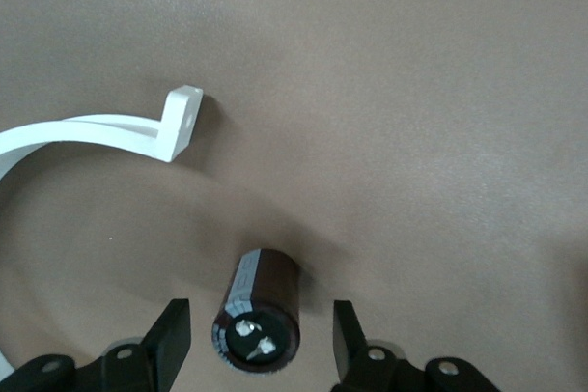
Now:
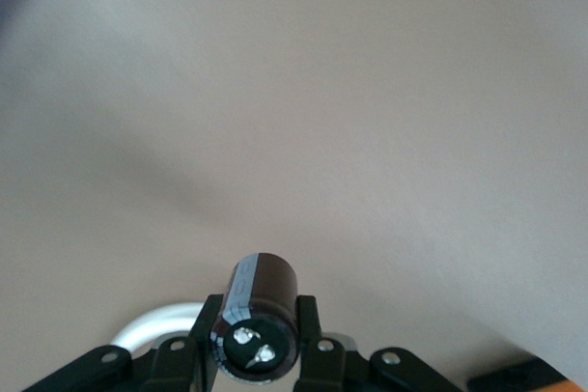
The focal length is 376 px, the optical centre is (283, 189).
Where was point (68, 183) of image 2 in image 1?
out of view
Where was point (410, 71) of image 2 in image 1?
out of view
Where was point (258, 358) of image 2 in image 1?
moved
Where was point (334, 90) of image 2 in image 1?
out of view
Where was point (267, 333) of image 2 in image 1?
moved
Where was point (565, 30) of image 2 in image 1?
out of view
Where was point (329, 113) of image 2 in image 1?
out of view
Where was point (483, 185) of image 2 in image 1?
out of view
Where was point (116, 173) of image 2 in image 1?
out of view
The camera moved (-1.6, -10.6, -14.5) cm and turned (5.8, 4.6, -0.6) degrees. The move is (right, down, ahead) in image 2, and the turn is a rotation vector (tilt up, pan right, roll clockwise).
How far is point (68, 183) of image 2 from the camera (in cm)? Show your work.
Same point in image 1: out of view, so can't triangulate
Depth by eye ≈ 27.8 cm
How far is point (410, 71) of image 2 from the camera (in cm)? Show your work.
Same point in image 1: out of view, so can't triangulate
Depth by eye ≈ 27.9 cm
